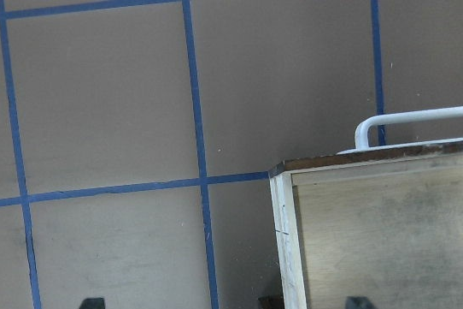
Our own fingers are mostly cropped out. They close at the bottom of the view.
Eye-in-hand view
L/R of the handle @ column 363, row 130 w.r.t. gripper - Right.
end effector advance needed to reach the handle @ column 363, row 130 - 23.5 centimeters.
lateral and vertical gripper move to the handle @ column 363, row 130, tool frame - 14.0 centimeters to the right and 6.2 centimeters up.
